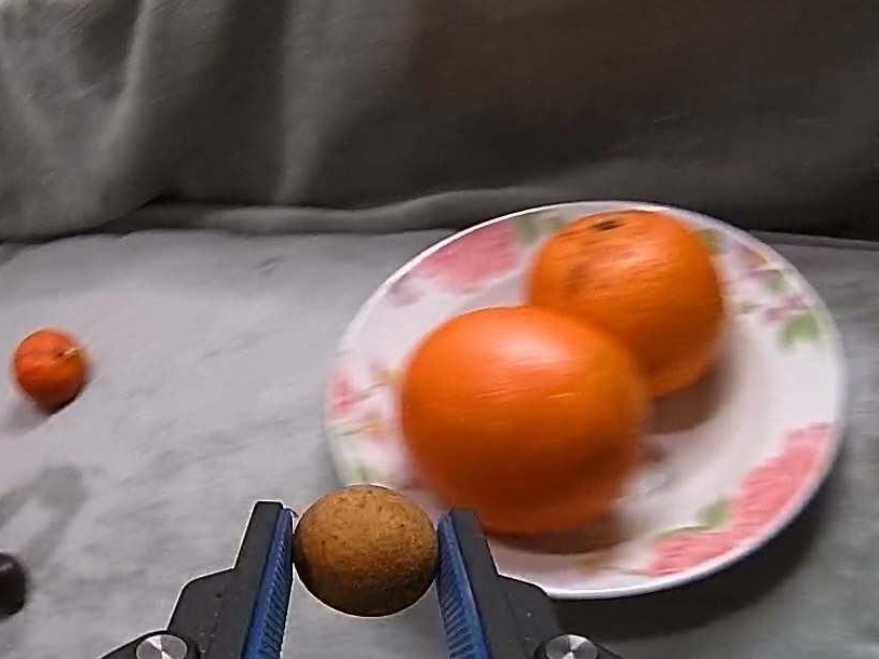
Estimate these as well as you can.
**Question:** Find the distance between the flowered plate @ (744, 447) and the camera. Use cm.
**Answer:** 18.9 cm

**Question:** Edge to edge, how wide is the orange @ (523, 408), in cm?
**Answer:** 6.9 cm

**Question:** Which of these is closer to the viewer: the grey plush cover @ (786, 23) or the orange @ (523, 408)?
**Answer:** the orange

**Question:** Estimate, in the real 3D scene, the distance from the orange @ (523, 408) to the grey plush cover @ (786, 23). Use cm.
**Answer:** 20.8 cm

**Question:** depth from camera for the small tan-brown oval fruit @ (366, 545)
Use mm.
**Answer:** 113 mm

